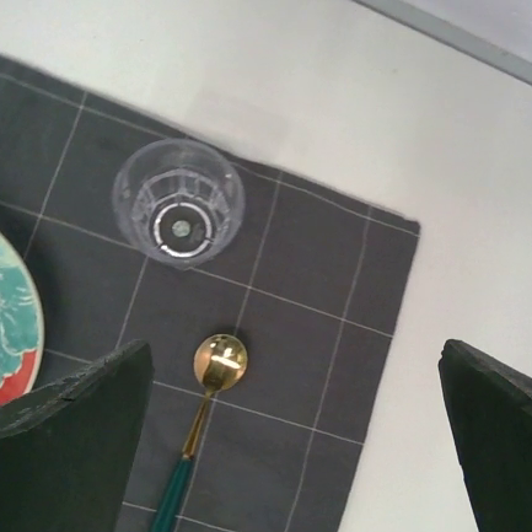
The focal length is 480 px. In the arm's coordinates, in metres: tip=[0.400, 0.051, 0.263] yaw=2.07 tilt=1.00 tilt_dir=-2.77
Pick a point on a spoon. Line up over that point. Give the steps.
Spoon: at (221, 355)
Where the gripper would land: (238, 343)
Gap right in the picture: about -0.013 m
Gap up in the picture: about -0.009 m
Picture right, in the arm's axes = (cos(yaw), sin(yaw)) = (cos(2.07), sin(2.07)) = (-0.479, 0.878)
Picture up, in the arm's axes = (-sin(yaw), cos(yaw)) = (-0.878, -0.479)
Move = gap right * picture right + gap up * picture up = -0.013 * (-0.479, 0.878) + (-0.009) * (-0.878, -0.479) = (0.014, -0.007) m
Target = tip + move = (0.400, 0.051) + (0.014, -0.007) = (0.414, 0.044) m
Length of the move = sqrt(0.014^2 + (-0.007)^2) = 0.016 m
Lined up to begin with (within 0.02 m)? 0.016 < 0.02, so yes
